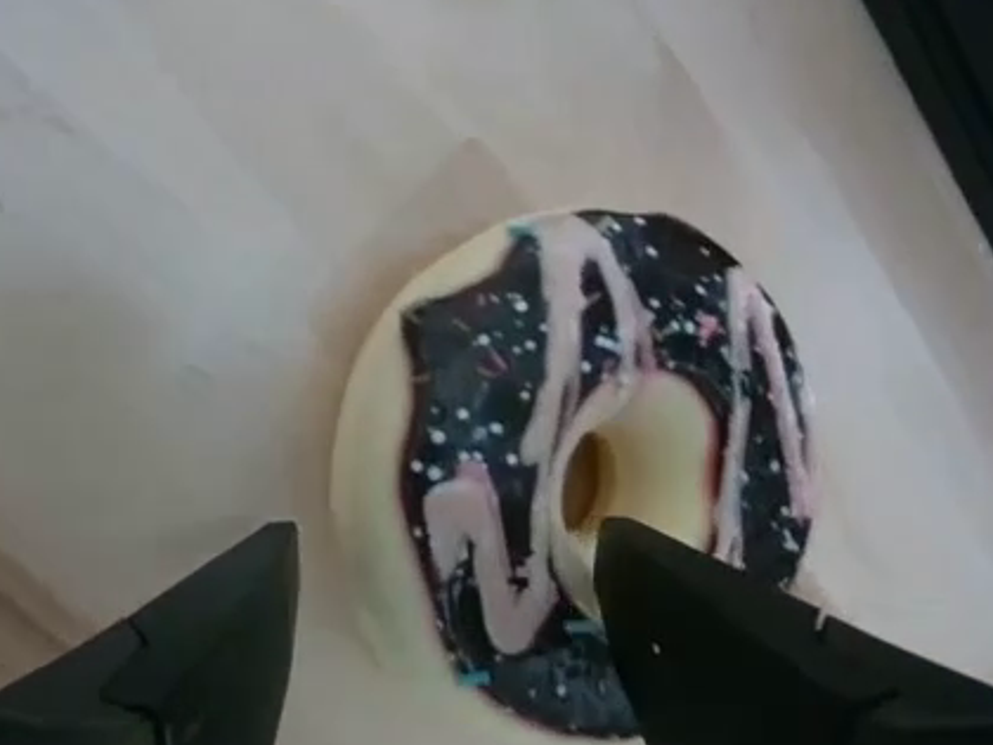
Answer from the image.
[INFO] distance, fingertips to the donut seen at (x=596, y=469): 3.3 cm
